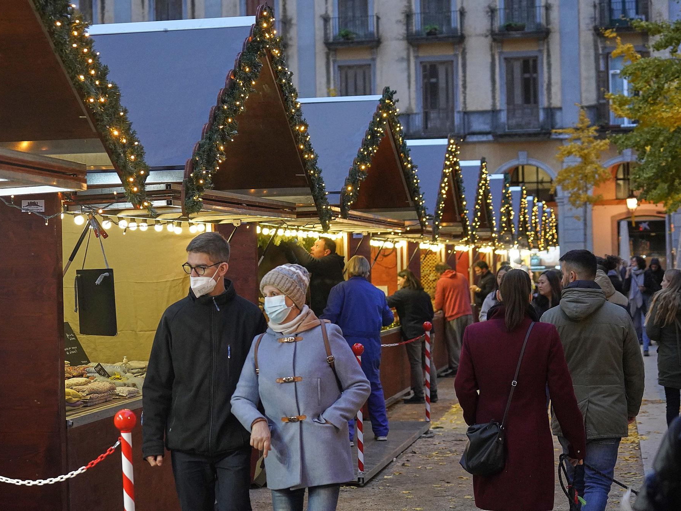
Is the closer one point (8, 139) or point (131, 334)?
point (8, 139)

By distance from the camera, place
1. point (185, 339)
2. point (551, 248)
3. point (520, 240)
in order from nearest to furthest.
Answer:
point (185, 339) < point (520, 240) < point (551, 248)

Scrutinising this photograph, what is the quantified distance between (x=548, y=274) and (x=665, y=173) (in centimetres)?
1361

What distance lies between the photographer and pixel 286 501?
4.40 m

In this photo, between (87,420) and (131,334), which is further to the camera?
(131,334)

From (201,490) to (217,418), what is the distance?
0.36 metres

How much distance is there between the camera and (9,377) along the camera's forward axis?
5.69 m

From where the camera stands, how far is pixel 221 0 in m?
40.6

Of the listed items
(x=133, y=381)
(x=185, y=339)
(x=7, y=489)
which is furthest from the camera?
(x=133, y=381)

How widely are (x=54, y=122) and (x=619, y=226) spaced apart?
4060 centimetres

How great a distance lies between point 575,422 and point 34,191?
3.25 metres

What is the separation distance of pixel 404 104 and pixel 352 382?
3723cm

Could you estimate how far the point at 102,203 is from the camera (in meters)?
6.15

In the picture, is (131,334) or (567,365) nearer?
(567,365)

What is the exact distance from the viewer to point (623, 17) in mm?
30100

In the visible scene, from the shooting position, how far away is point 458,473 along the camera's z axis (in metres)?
8.78

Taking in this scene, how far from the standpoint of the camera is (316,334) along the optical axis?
4.46 m

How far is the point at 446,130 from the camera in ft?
133

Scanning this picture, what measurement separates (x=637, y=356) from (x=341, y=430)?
2.21 metres

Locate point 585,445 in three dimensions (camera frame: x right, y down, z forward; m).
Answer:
(1.32, 1.02, 5.08)

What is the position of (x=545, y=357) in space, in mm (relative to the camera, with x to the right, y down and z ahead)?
(1039, 518, 4799)

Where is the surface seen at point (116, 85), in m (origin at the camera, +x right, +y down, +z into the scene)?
(-1.35, -1.02, 5.75)

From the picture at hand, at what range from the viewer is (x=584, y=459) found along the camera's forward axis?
5.21 metres
